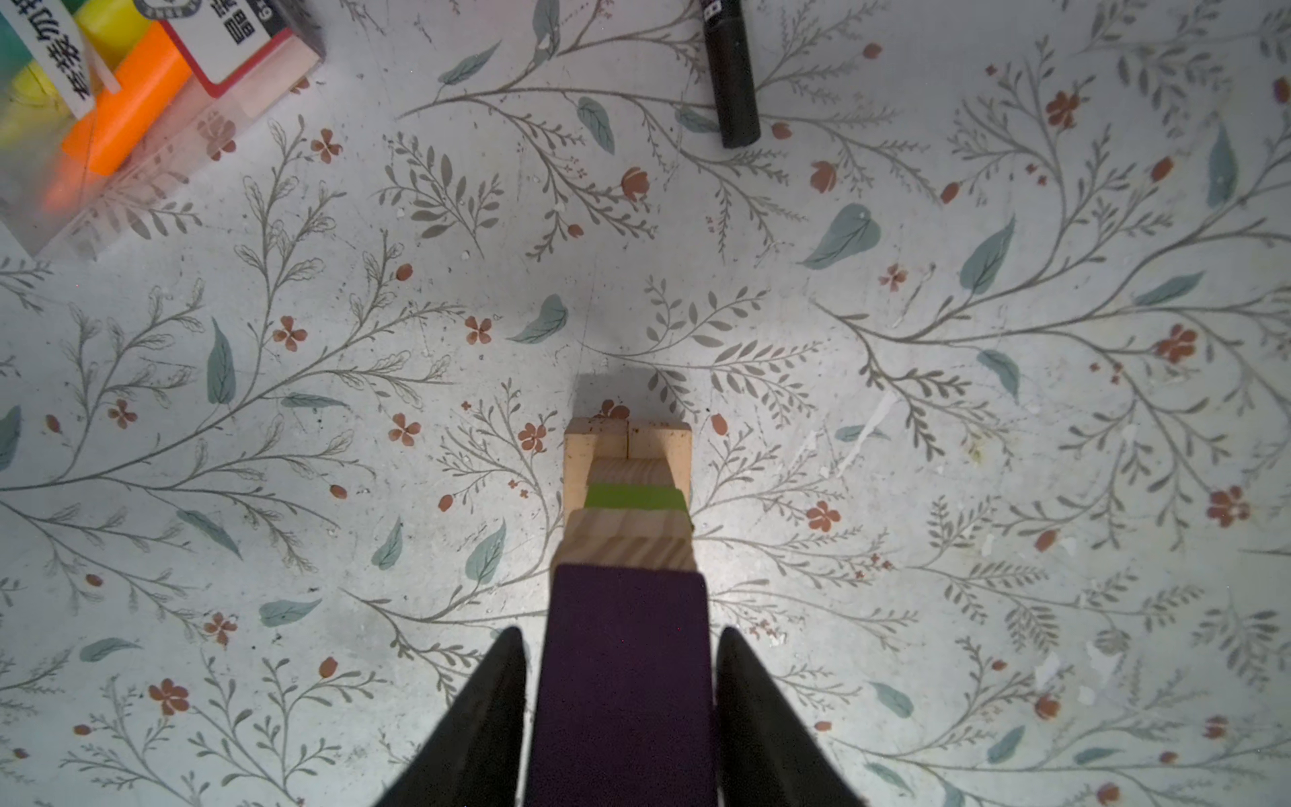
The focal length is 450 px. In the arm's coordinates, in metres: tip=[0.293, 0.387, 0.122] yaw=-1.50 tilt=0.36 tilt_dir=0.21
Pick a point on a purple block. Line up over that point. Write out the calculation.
Purple block: pixel (626, 698)
Going straight down, the gripper lands at: (617, 652)
Gap right in the image ≈ 0.003 m
Gap up in the image ≈ 0.008 m (measured parallel to the ground, though from here the point appears below the landing spot)
Image right, in the arm's axes = (cos(yaw), sin(yaw)) = (cos(-1.50), sin(-1.50)) = (0.071, -0.997)
Image up, in the arm's axes = (-sin(yaw), cos(yaw)) = (0.997, 0.071)
Move = gap right × image right + gap up × image up = 0.003 × (0.071, -0.997) + 0.008 × (0.997, 0.071) = (0.008, -0.002) m
Goal = tip + move = (0.293, 0.387) + (0.008, -0.002) = (0.301, 0.385) m
Length of the move = √(0.008² + (-0.002)²) = 0.008 m
Lined up before moving (within 0.02 m)? 0.008 < 0.02, so yes
